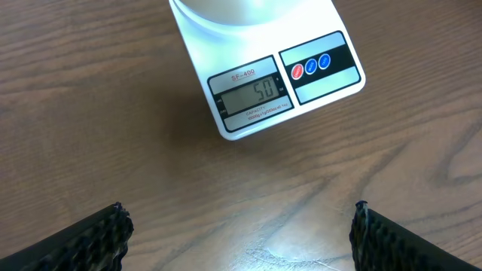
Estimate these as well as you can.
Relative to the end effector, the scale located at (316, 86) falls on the right.
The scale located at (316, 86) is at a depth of 0.234 m.
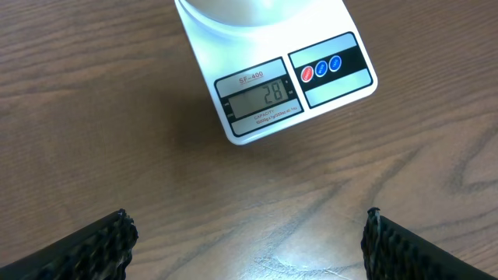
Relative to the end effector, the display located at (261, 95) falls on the right.
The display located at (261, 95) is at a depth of 0.227 m.
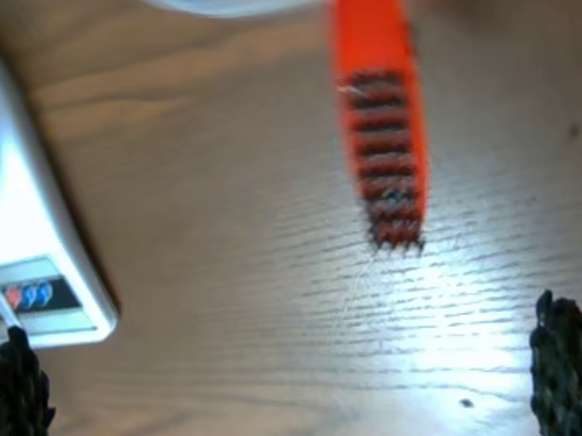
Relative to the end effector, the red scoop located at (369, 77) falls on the right.
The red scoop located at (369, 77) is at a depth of 0.137 m.
